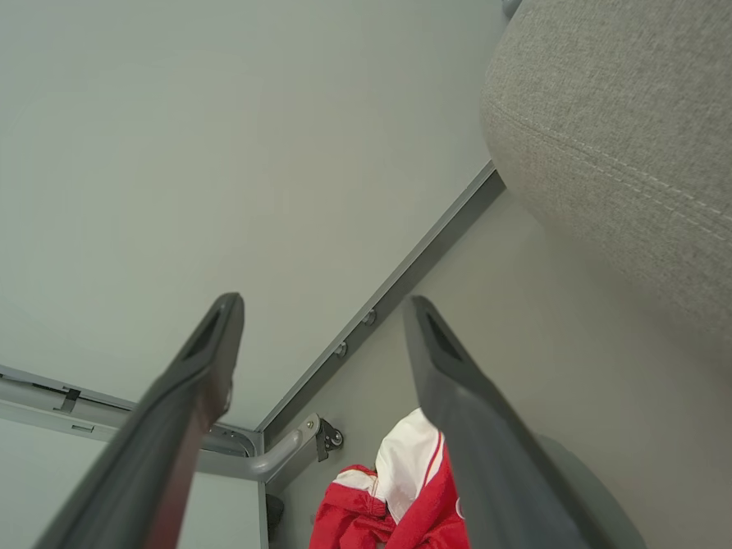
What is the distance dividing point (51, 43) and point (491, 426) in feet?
2.01

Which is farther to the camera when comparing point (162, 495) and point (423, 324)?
point (423, 324)

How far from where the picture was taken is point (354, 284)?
761 millimetres

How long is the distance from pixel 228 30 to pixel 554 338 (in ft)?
1.90

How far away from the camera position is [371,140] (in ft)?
2.02

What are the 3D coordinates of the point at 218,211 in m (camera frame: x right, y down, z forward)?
(-0.231, -0.099, 0.608)

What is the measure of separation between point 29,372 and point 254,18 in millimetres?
732

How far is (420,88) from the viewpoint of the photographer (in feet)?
1.94

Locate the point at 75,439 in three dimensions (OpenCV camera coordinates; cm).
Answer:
(-49.9, 28.8, 62.6)

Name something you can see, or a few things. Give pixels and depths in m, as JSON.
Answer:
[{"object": "clothing", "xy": [400, 503], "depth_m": 0.461}, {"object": "seat", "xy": [670, 143], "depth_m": 0.198}]

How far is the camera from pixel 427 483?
431mm

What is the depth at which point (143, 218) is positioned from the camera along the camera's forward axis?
578 millimetres

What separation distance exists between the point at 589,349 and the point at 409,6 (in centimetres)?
48.8

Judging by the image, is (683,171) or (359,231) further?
(359,231)

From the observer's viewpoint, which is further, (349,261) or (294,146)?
(349,261)

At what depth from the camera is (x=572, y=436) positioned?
500 mm

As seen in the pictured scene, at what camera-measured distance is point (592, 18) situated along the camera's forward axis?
24.8 centimetres

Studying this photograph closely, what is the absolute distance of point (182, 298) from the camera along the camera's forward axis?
26.66 inches
